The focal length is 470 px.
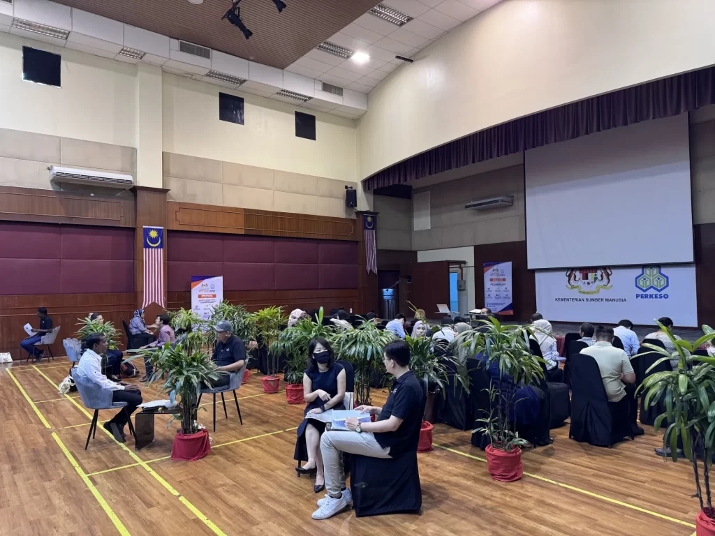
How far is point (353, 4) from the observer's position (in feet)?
30.9

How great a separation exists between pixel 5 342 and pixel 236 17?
305 inches

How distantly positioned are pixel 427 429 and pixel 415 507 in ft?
3.91

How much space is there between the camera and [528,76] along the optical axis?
882 centimetres

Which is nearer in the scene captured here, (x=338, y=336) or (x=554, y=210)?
(x=338, y=336)

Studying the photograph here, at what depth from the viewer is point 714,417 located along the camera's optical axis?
2092mm

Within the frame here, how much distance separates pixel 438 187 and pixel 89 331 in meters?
11.0

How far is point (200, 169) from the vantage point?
1159 centimetres

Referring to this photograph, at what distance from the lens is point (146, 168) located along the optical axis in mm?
10633

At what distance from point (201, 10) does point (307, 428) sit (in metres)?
9.34

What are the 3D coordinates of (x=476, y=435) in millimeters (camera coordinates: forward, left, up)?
(4137, -1058, -1492)

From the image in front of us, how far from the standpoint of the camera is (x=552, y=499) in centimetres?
308

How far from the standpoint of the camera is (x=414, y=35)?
10758 mm

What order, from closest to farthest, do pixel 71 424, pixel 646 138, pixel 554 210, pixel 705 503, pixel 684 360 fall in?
pixel 684 360 → pixel 705 503 → pixel 71 424 → pixel 646 138 → pixel 554 210

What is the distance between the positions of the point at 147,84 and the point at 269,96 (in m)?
3.18

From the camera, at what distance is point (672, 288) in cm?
912

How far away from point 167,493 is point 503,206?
455 inches

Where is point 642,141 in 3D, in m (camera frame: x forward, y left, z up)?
(9.34, -5.71, 2.54)

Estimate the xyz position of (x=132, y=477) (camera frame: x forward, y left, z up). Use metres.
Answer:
(3.54, 1.71, -1.59)

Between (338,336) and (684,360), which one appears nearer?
(684,360)

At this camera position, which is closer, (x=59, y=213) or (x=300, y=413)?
(x=300, y=413)

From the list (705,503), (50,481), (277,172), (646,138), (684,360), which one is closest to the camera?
(684,360)

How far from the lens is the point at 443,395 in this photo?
4762 mm
